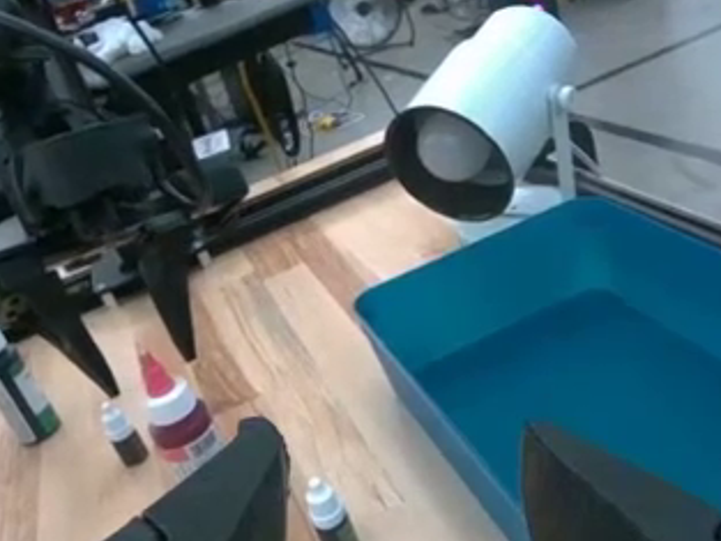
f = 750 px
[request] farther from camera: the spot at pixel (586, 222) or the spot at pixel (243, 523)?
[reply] the spot at pixel (586, 222)
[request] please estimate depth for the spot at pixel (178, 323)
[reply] ~434mm
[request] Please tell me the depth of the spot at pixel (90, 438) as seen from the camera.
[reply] ~561mm
